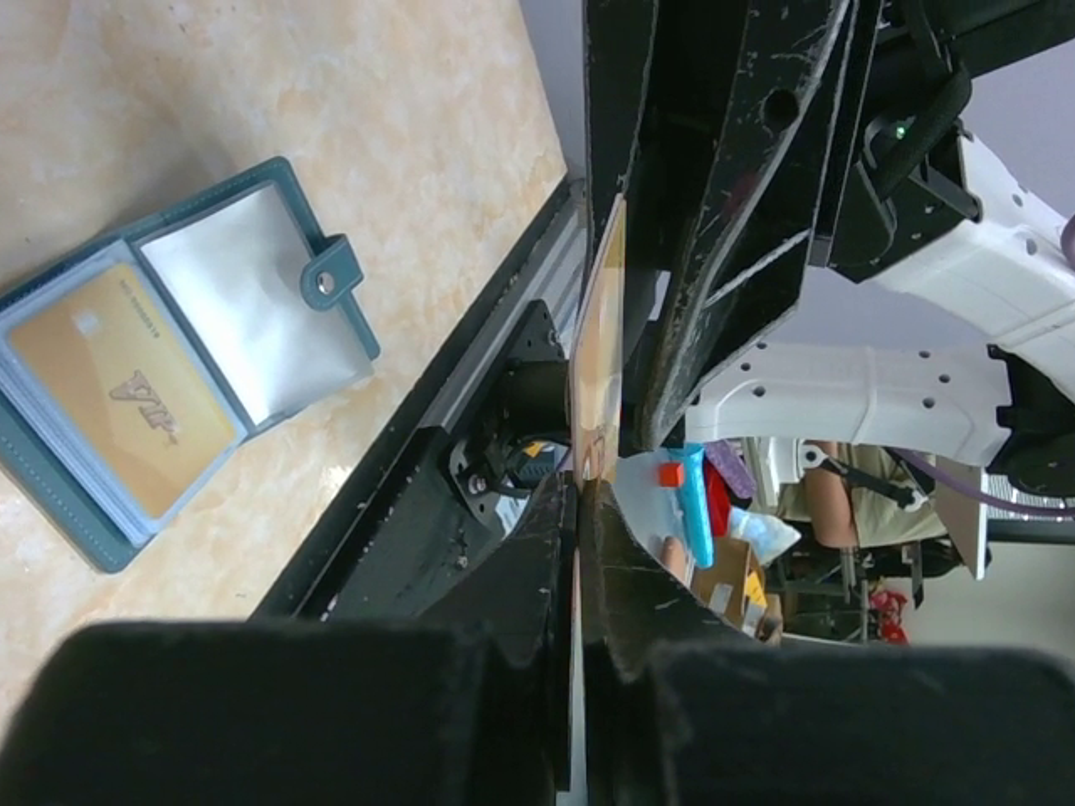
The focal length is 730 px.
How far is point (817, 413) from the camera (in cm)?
45.7
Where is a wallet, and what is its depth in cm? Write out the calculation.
Pixel: (188, 328)
Edge pixels: (6, 466), (319, 226)
Span in the image = √((319 − 6)² + (466 − 226)²) = 394 px
Actual span ≈ 15.2 cm
Distance = focal length × actual span / span in the image = 730 × 15.2 / 394 = 28.2 cm
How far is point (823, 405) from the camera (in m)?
0.45
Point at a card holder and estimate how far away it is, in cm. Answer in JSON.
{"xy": [61, 477], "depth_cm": 25.3}
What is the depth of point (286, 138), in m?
0.36
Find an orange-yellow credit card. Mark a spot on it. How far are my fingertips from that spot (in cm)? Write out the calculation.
Where the fingertips would meet: at (574, 497), depth ≈ 14.9 cm
Orange-yellow credit card: at (99, 345), depth ≈ 26.1 cm
Ahead = object depth − fingertip depth = 26.1 − 14.9 = 11.2 cm
Right of the fingertips ≈ -17.2 cm
Down from the fingertips ≈ -4.0 cm
Straight-line distance = √(ahead² + right² + down²) = √(11.2² + (-17.2)² + (-4.0)²) = 20.9 cm
